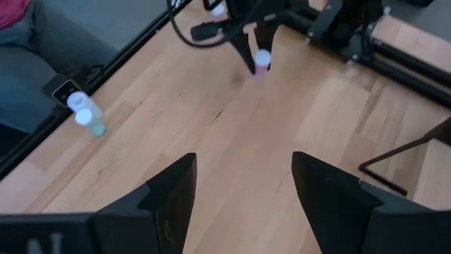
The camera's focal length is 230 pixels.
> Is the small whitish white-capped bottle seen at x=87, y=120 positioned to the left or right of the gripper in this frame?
Left, as far as I can tell.
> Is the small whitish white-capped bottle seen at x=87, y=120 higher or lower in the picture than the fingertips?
In the picture, the small whitish white-capped bottle seen at x=87, y=120 appears higher than the fingertips.
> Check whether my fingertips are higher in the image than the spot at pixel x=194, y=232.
Yes.
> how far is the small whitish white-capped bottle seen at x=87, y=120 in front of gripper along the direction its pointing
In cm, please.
About 24.8 centimeters along the axis.
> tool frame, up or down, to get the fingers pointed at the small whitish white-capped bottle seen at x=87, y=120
It's down in the gripper's frame.
